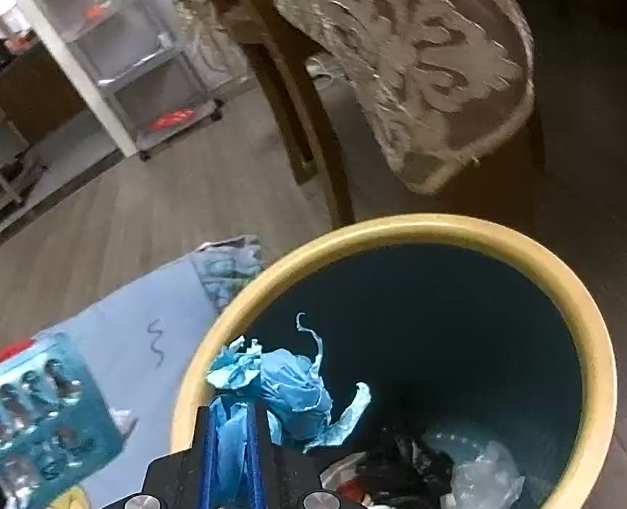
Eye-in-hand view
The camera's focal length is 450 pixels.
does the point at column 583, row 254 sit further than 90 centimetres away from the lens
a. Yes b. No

b

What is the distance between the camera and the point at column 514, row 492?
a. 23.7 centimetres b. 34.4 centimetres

b

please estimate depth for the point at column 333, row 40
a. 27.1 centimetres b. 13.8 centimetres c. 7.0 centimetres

a

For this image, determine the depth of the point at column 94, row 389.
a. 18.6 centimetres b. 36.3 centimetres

a

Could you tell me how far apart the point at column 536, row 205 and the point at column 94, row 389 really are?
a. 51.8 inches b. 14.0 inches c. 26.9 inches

c

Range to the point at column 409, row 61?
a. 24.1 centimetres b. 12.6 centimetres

a

